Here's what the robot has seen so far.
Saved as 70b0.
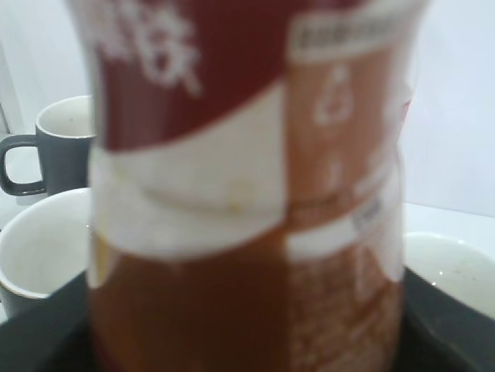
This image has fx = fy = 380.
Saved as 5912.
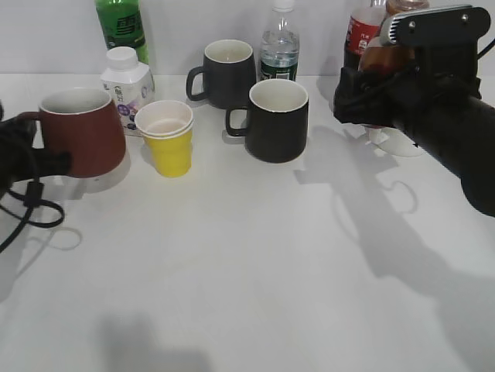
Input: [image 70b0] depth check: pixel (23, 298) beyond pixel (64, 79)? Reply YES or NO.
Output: NO
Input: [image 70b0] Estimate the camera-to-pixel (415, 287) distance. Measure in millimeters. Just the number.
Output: 79
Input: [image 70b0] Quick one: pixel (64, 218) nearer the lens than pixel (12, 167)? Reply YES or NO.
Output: YES
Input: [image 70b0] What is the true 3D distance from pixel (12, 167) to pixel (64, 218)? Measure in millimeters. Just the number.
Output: 188
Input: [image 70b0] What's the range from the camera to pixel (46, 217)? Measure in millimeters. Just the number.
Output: 202
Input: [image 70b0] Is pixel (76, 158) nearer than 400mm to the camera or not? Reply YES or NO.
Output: YES
